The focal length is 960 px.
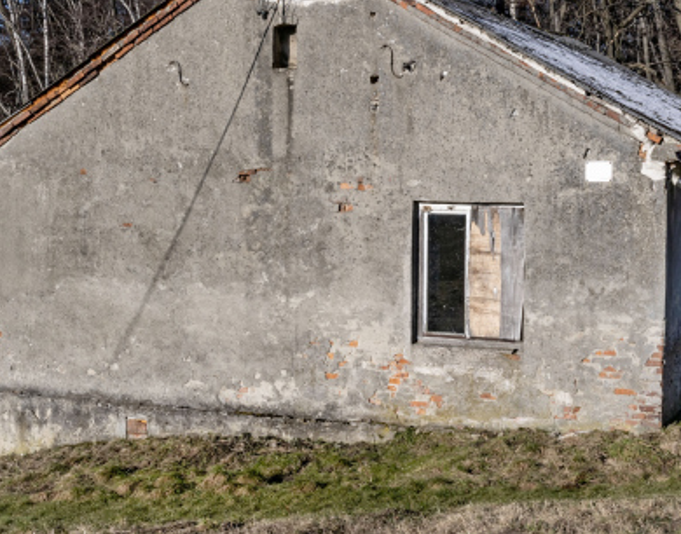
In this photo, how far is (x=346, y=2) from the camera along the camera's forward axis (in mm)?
10715

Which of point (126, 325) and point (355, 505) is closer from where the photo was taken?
point (355, 505)

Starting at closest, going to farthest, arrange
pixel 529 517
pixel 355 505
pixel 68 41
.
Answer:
1. pixel 529 517
2. pixel 355 505
3. pixel 68 41

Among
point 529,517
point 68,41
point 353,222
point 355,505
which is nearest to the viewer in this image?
point 529,517

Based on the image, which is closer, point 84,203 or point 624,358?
point 624,358

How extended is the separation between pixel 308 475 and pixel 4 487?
11.9 feet

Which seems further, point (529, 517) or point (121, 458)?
point (121, 458)

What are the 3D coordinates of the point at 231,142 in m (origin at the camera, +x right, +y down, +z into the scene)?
(-1.27, -1.47, 11.48)

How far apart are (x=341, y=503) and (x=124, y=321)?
4378mm

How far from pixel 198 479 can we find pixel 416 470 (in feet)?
7.76

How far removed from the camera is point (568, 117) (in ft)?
31.6

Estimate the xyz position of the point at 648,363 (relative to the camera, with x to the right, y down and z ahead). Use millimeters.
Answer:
(3114, 983, 9443)

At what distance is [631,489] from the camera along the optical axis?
332 inches

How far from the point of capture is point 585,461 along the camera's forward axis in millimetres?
9102

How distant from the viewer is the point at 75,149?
12353mm

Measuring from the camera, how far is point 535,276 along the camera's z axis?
991 centimetres

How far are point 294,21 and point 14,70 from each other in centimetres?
1844

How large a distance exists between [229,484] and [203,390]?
1955 millimetres

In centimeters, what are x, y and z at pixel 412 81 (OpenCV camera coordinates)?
(79, -203, 1042)

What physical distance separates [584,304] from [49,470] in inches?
252

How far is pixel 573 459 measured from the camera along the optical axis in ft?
30.0

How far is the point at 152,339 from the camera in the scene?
1200cm

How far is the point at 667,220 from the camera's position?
932 centimetres
